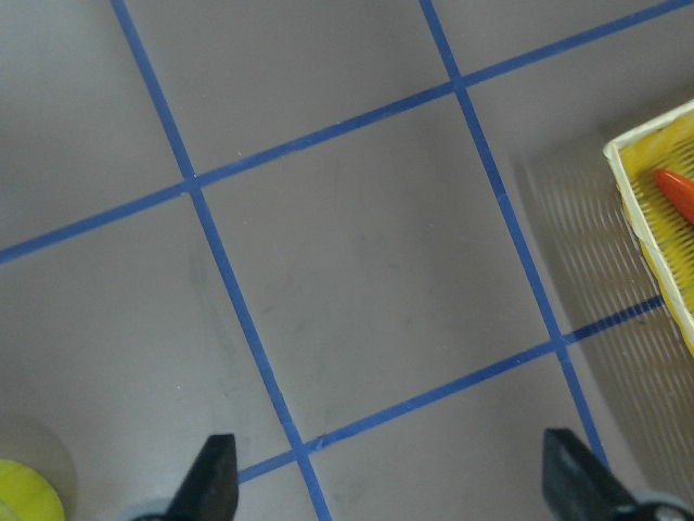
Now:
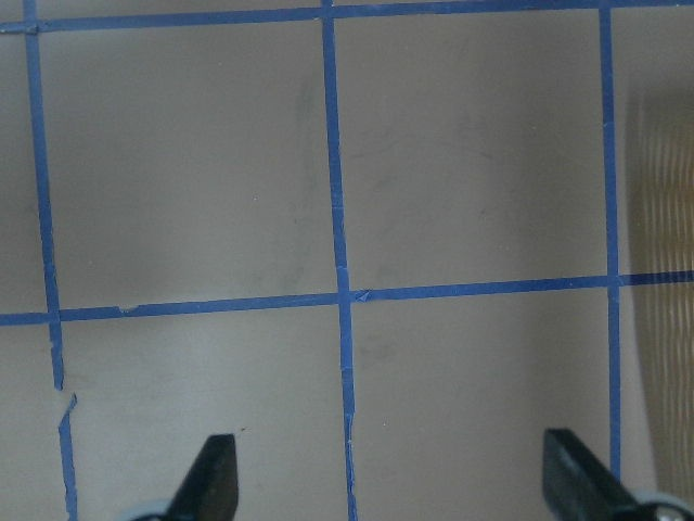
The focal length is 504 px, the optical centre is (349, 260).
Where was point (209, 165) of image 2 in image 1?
[123, 369]
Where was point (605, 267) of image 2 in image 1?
[546, 333]
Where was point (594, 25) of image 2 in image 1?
[456, 108]
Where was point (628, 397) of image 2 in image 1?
[613, 450]
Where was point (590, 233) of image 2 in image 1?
[520, 306]
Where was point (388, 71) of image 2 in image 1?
[270, 218]
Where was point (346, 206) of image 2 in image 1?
[272, 362]
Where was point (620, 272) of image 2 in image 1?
[563, 333]
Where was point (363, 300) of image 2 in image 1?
[320, 447]
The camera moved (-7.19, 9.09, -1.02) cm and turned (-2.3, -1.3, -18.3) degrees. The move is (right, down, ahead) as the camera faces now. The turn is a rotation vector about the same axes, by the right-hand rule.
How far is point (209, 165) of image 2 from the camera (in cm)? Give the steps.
In image 1: (123, 369)
Lens distortion: small
With the camera's turn undone = (123, 369) rotated by (2.3, 1.3, 18.3) degrees = (118, 274)
Disparity in y = 274 - 165 = 109 px
Pixels from centre = 274 - 260 = 14 px
Depth = (focal length * move down - pixels from centre * move ahead) / disparity = (504 * 9.09 - 14 * (-1.02)) / 109 = (4581.36 - (-14.28)) / 109 = 4595.64 / 109 = 42.2 cm
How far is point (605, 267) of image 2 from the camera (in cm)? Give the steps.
In image 1: (546, 333)
Lens distortion: small
With the camera's turn undone = (546, 333) rotated by (2.3, 1.3, 18.3) degrees = (528, 373)
Disparity in y = 373 - 267 = 106 px
Pixels from centre = 373 - 260 = 113 px
Depth = (focal length * move down - pixels from centre * move ahead) / disparity = (504 * 9.09 - 113 * (-1.02)) / 106 = (4581.36 - (-115.26)) / 106 = 4696.62 / 106 = 44.3 cm
